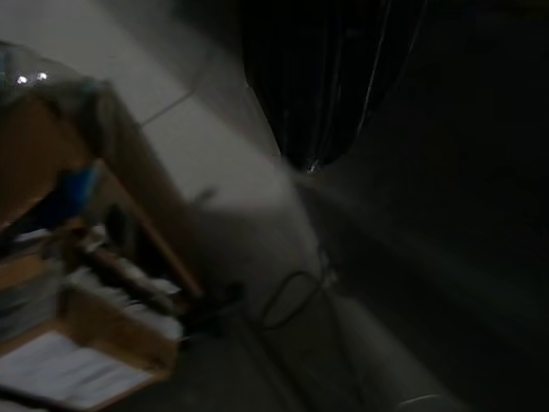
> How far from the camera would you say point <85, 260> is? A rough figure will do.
53 centimetres.
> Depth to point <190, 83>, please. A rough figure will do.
84 centimetres.
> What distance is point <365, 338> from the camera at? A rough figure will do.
83 centimetres.
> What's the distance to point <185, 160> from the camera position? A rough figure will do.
91 centimetres.
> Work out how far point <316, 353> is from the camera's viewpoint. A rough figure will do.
83 centimetres.
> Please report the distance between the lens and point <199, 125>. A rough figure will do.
89 centimetres.
